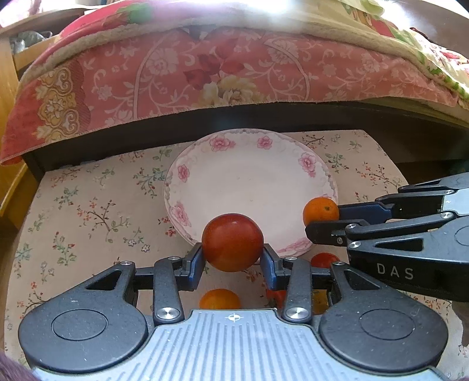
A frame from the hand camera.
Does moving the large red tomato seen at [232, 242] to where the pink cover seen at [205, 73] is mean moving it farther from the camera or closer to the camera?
farther

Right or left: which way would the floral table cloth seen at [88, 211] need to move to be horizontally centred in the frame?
right

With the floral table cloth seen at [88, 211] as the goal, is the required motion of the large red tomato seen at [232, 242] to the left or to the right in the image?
left

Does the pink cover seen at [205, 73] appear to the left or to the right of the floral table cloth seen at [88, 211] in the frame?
right

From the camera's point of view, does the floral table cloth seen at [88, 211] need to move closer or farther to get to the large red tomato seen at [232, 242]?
closer

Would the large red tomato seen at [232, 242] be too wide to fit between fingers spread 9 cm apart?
no

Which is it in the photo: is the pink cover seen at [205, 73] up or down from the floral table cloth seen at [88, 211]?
up

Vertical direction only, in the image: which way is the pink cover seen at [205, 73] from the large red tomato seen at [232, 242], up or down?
up

